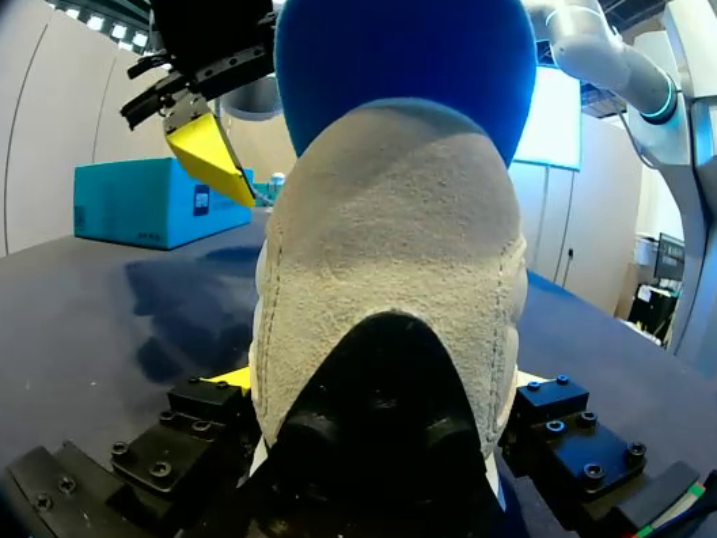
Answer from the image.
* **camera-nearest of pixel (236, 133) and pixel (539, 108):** Pixel (539, 108)
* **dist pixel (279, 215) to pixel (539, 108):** 5.9 feet
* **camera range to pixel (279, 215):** 0.2 feet
